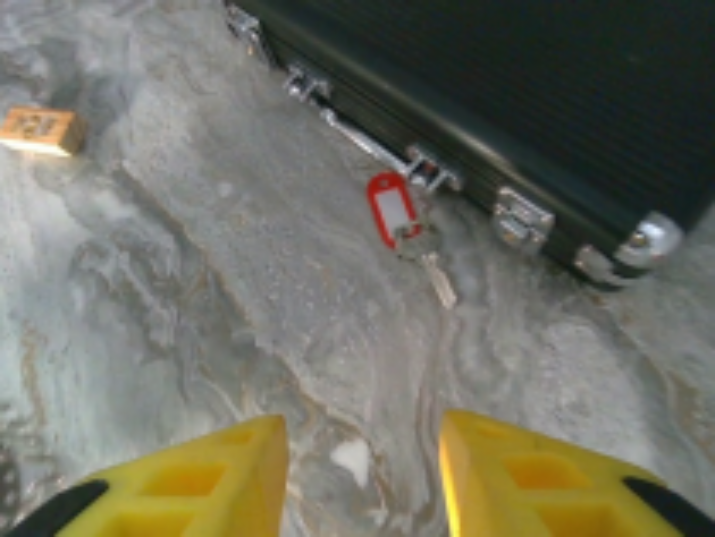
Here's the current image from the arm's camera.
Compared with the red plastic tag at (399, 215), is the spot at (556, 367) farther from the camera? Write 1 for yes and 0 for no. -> 0
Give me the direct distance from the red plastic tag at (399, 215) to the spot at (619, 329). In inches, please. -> 4.9 in.
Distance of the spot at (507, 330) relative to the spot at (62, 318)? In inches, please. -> 10.6 in.
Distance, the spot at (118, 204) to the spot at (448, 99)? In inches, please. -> 9.0 in.
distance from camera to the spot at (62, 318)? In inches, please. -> 10.8 in.
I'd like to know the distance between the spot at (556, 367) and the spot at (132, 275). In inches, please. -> 9.8 in.
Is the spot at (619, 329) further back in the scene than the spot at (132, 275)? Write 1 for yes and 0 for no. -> 0
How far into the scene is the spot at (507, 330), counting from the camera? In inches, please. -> 8.6 in.
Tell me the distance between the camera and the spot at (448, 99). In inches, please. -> 7.4 in.
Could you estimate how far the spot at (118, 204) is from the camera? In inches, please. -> 11.5 in.
